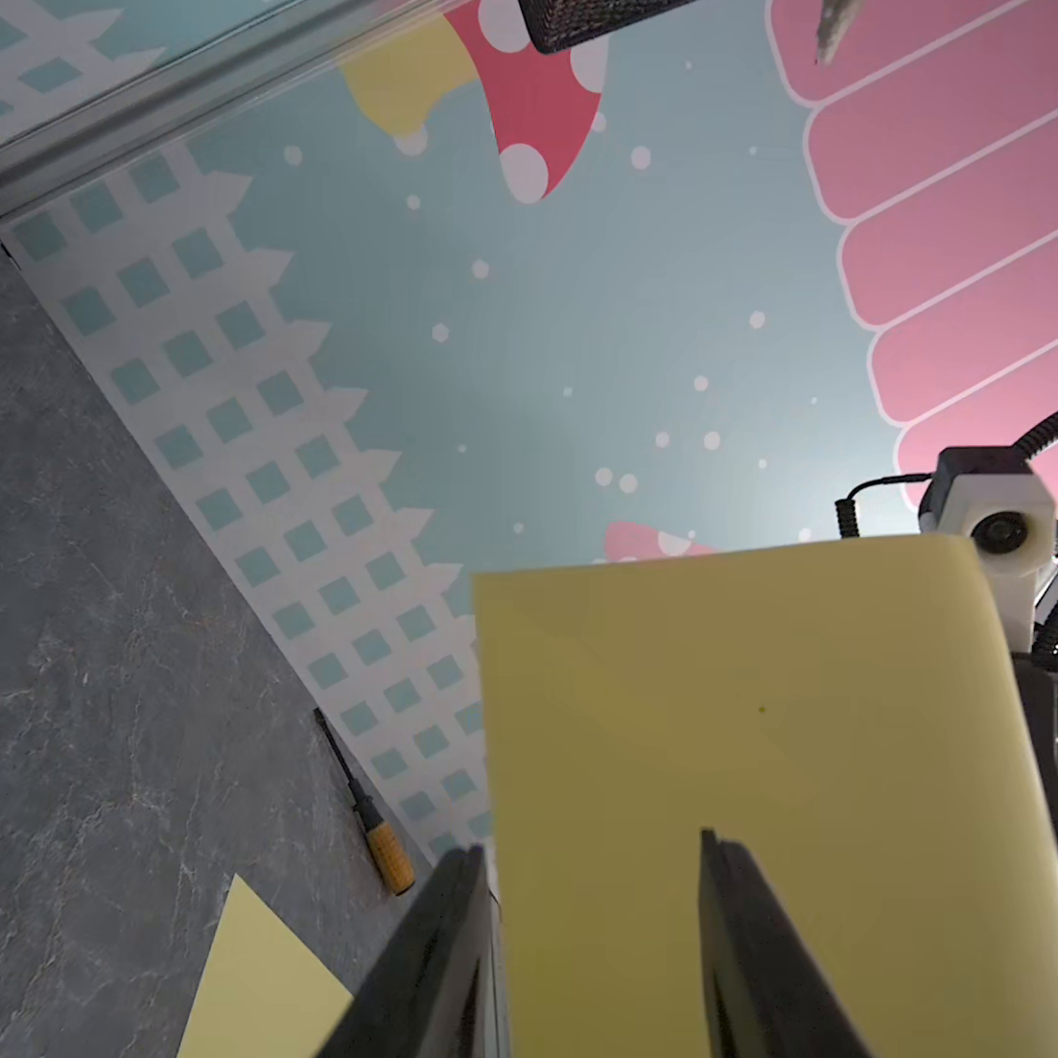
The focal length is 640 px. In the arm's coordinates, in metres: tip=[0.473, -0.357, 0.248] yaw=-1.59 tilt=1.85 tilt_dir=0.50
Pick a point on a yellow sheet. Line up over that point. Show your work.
Yellow sheet: at (270, 1002)
Where the gripper would land: left of the image
Error right in the image ≈ 0.056 m
Error up in the image ≈ 0.281 m
Image right, in the arm's axes = (cos(yaw), sin(yaw)) = (cos(-1.59), sin(-1.59)) = (-0.019, -1.000)
Image up, in the arm's axes = (-sin(yaw), cos(yaw)) = (1.000, -0.019)
Move = error right · image right + error up · image up = 0.056 · (-0.019, -1.000) + 0.281 · (1.000, -0.019) = (0.280, -0.061) m
New position = tip + move = (0.473, -0.357) + (0.280, -0.061) = (0.753, -0.418) m
Distance to move = √(0.280² + (-0.061)²) = 0.287 m
Lined up before the move (within 0.02 m)? 0.287 ≥ 0.02, so no
